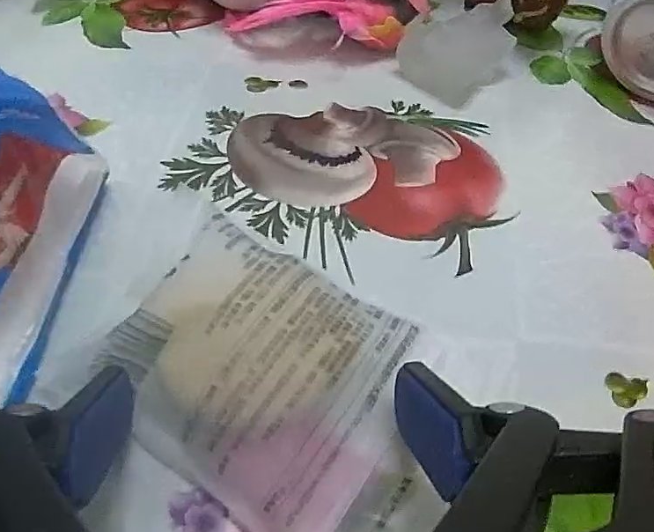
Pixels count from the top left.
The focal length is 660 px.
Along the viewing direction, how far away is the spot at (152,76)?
27.1 cm.
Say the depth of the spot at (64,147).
18.7 cm.
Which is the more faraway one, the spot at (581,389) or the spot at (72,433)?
The spot at (581,389).
